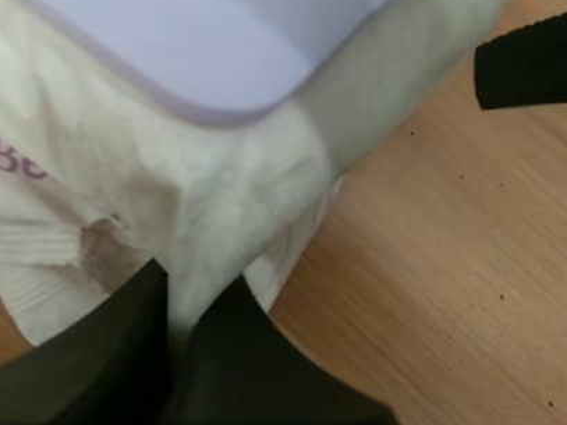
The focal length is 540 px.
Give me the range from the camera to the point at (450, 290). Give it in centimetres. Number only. 17.9
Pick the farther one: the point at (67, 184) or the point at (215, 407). point at (67, 184)
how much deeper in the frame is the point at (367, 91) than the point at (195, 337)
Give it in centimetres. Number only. 2.6
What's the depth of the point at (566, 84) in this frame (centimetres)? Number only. 10.6
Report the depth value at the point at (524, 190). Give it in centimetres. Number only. 20.7
